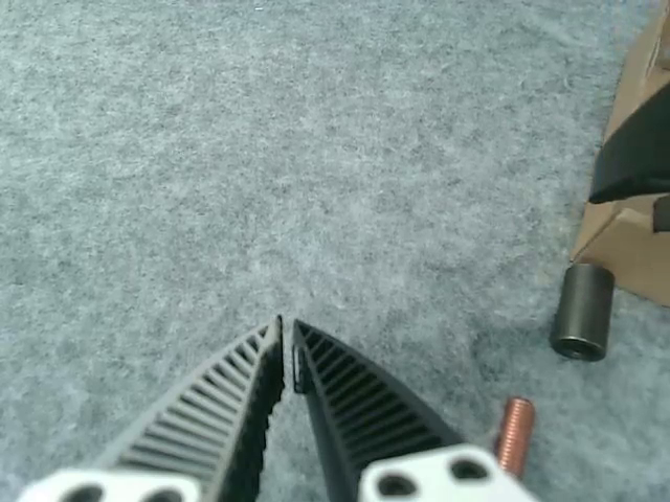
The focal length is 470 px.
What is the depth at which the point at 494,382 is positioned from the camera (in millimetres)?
178

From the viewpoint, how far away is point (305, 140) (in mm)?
225

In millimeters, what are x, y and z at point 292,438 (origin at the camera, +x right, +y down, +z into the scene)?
(-15, 66, 171)

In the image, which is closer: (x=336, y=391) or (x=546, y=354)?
(x=336, y=391)

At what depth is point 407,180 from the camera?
8.48 inches

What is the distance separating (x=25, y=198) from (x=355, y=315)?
0.523ft

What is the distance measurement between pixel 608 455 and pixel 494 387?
0.044 metres

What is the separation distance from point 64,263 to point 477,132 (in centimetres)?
19.6

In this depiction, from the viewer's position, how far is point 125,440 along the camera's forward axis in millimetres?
87

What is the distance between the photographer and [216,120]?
0.757ft

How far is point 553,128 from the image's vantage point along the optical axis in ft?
0.761

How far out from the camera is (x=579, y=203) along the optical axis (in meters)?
0.213

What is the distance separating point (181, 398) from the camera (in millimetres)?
98

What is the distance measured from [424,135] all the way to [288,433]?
0.148 metres

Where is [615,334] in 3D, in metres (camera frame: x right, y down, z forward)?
(0.111, 0.031, 0.186)

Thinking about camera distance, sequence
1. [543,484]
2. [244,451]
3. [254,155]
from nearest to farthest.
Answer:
1. [244,451]
2. [543,484]
3. [254,155]

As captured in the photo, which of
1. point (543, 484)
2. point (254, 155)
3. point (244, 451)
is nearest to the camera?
point (244, 451)

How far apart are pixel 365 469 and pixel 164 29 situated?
25.9 cm

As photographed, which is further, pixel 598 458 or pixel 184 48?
pixel 184 48

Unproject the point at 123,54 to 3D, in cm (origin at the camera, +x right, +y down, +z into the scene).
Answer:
(-11.3, -10.8, 25.6)

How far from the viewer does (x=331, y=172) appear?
21.7 centimetres

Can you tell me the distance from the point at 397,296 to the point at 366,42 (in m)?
0.147

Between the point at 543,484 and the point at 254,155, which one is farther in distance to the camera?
the point at 254,155
